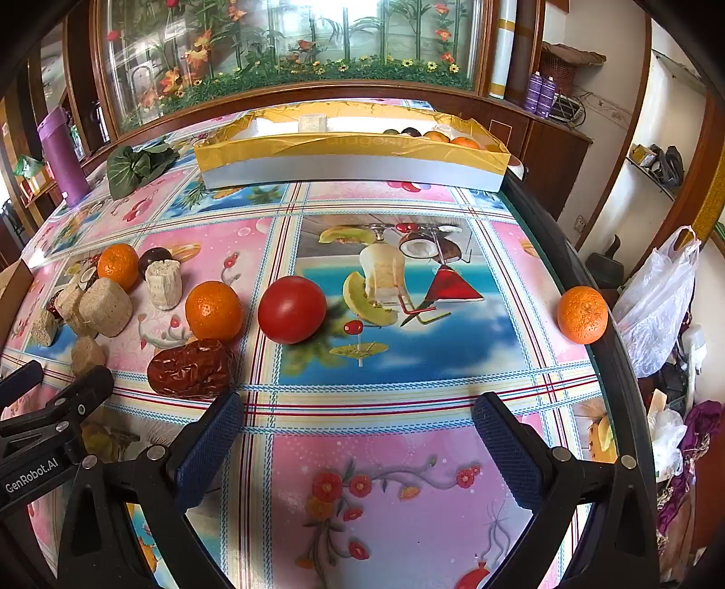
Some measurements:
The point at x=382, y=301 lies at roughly 5.8 in from the camera.
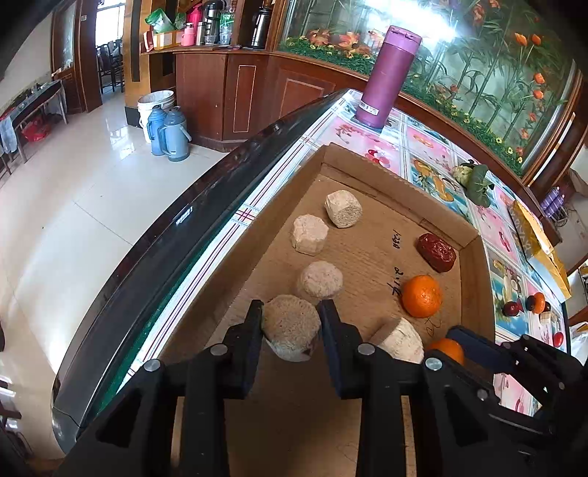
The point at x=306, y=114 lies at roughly 12.4 in from the camera.
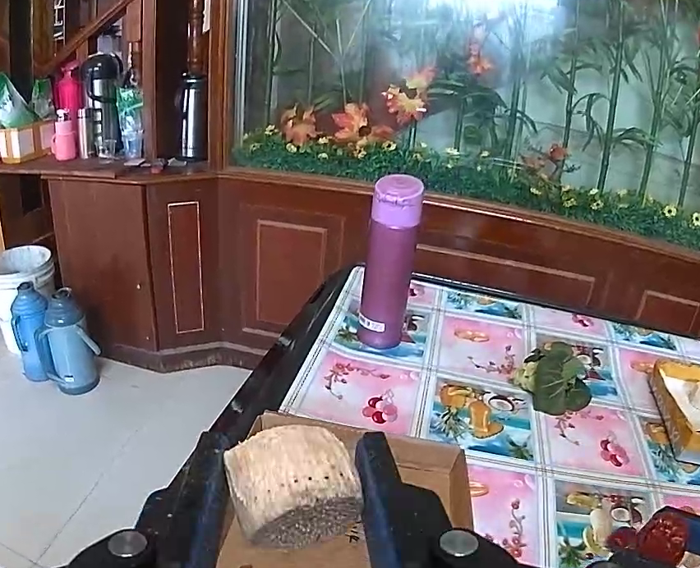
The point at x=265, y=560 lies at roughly 14.1 in from the camera.
